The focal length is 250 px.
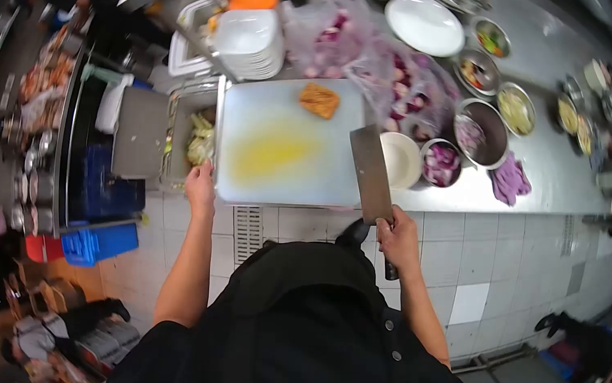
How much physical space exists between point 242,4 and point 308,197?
586mm

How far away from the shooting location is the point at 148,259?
1.735 meters

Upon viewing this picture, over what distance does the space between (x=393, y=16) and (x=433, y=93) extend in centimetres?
29.4

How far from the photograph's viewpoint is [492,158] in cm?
61.4

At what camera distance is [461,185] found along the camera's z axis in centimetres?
61.9

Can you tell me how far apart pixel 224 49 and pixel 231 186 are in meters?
0.379

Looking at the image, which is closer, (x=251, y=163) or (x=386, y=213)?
(x=386, y=213)

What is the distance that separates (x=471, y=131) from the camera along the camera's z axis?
0.611 m

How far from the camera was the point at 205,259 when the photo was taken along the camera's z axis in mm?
458

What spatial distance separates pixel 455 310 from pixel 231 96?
1964mm

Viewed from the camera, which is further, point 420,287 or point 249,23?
point 249,23

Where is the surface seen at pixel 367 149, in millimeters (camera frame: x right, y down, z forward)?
(123, -85, 484)

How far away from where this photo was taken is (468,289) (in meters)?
1.462

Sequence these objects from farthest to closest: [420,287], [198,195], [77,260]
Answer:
[77,260] > [198,195] > [420,287]

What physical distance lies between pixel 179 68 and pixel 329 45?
2.548 ft

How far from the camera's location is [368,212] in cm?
50.8

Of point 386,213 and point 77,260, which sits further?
point 77,260

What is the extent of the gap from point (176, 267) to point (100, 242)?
57.32 inches

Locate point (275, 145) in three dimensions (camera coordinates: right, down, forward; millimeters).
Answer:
(-79, -124, 655)

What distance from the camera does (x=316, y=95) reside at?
0.593 meters

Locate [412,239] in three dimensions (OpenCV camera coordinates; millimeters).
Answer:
(199, 85, 427)

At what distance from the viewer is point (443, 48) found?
1.898ft

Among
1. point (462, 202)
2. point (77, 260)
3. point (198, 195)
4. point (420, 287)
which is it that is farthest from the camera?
point (77, 260)
